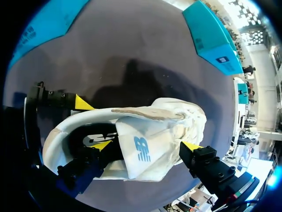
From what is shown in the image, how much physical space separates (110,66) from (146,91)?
0.286 ft

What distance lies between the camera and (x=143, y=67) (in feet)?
0.593

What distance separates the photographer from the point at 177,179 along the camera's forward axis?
24.8 centimetres

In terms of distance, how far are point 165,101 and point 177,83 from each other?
0.241 feet

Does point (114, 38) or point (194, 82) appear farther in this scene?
point (194, 82)

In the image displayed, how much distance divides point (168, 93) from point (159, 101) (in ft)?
0.138

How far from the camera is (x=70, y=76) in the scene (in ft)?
0.395

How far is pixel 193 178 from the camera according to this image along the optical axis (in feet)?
0.988

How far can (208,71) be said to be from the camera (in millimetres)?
295

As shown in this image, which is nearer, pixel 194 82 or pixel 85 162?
pixel 85 162

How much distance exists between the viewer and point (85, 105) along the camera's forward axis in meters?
0.112

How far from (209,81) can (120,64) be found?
32.4 centimetres

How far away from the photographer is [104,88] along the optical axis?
0.152 m

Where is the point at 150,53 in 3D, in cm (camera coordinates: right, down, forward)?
(0.7, -12.7, 18.6)

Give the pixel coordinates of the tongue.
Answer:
(137, 140)

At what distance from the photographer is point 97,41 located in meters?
0.134

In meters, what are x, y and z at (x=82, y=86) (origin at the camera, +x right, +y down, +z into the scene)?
(-0.116, -0.039, 0.134)

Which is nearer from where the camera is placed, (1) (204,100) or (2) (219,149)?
(1) (204,100)
